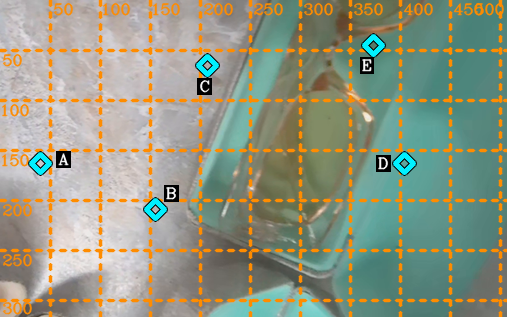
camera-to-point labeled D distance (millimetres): 170
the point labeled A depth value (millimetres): 185
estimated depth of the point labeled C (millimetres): 181
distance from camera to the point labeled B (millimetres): 196
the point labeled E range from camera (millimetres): 162
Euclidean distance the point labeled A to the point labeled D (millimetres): 153
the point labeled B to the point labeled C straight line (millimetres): 67
